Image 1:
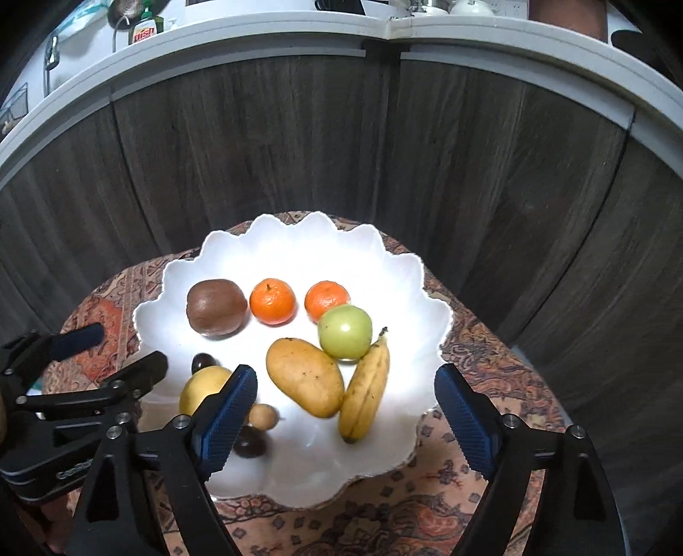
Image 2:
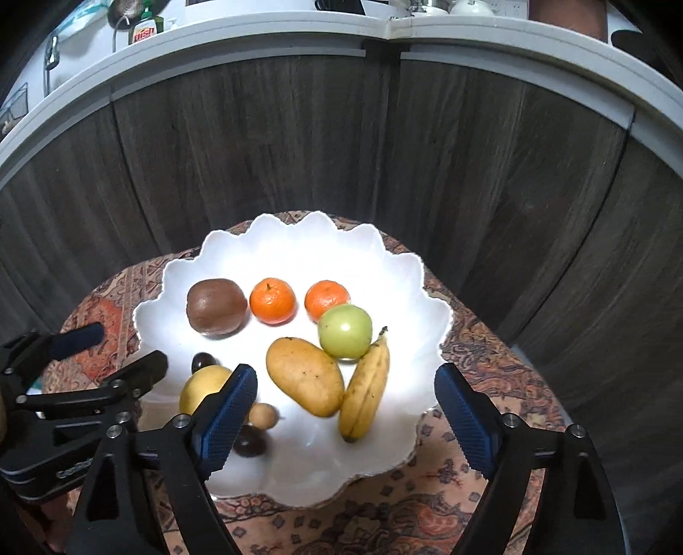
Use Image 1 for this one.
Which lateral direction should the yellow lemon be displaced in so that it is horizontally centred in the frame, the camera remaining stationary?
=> Right
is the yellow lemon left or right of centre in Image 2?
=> Left
